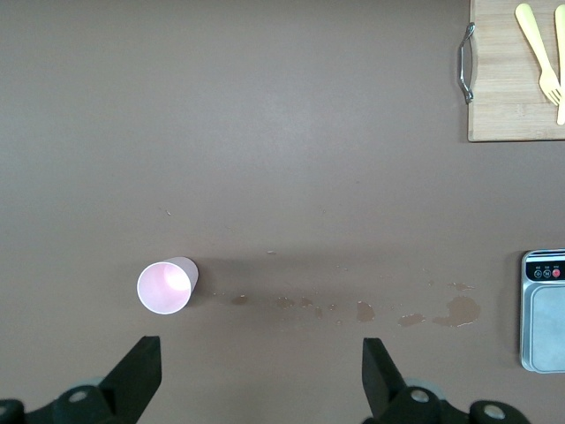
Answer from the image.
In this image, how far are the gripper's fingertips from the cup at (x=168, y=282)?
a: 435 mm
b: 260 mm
a

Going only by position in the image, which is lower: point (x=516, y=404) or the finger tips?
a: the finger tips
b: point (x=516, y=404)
b

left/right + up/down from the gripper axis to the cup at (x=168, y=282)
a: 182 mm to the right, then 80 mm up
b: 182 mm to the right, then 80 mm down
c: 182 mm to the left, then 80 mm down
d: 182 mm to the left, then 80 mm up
c

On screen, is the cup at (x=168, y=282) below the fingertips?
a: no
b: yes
a

